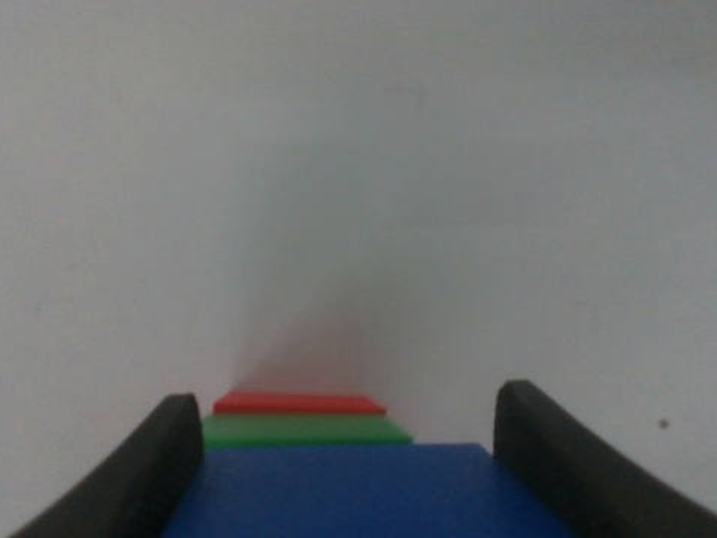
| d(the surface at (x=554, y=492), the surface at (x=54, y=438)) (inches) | 7.8 |
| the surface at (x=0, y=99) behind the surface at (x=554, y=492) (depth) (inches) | 6.2 |
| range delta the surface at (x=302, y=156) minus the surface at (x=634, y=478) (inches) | 6.8 |
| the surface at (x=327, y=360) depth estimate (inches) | 9.7 |
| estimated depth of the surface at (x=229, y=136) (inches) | 10.1 |
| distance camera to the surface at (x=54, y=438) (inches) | 9.3 |
